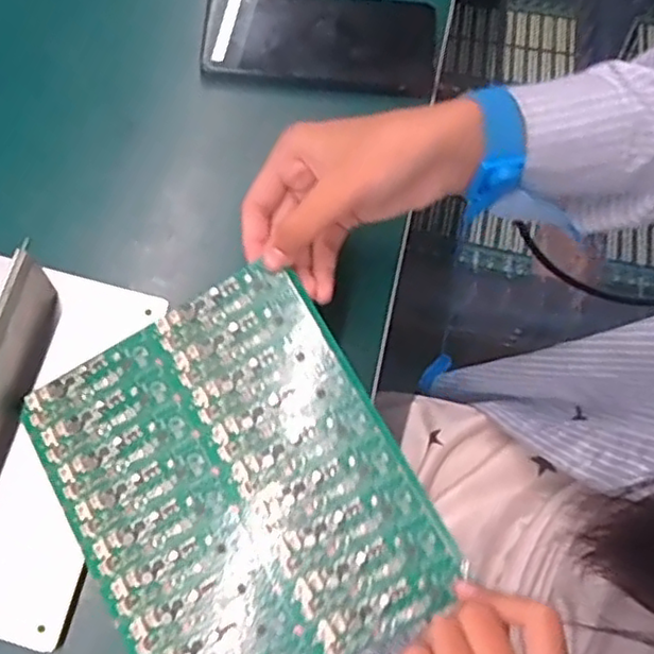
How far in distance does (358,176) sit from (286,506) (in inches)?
6.59

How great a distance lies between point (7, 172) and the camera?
1.458 ft

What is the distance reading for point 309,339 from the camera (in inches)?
14.22

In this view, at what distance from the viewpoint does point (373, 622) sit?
0.334 metres

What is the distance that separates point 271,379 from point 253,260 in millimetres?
66

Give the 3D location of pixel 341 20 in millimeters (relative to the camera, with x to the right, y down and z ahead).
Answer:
(7, -201, 474)

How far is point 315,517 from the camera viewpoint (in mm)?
345

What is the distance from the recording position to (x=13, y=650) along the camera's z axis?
0.331 m

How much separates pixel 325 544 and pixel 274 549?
0.026m

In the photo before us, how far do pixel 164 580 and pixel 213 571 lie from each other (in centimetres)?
2.7

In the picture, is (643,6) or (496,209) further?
(643,6)

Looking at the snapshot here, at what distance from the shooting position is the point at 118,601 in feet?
1.107

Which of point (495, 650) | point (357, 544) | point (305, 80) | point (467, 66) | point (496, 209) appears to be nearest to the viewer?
point (495, 650)

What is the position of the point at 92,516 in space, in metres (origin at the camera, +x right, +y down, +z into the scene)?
(-0.124, 0.101, 0.349)

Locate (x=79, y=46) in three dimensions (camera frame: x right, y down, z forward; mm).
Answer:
(-171, -193, 468)

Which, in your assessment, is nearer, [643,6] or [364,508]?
[364,508]

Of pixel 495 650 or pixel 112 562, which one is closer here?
pixel 495 650

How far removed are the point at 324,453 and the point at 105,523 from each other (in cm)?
12.1

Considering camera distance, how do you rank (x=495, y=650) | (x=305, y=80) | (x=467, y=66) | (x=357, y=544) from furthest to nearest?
(x=467, y=66) → (x=305, y=80) → (x=357, y=544) → (x=495, y=650)

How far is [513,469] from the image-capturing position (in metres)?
0.524

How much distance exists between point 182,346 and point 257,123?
0.174 meters

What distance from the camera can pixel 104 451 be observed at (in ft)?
1.169

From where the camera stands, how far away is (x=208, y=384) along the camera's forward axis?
360 millimetres
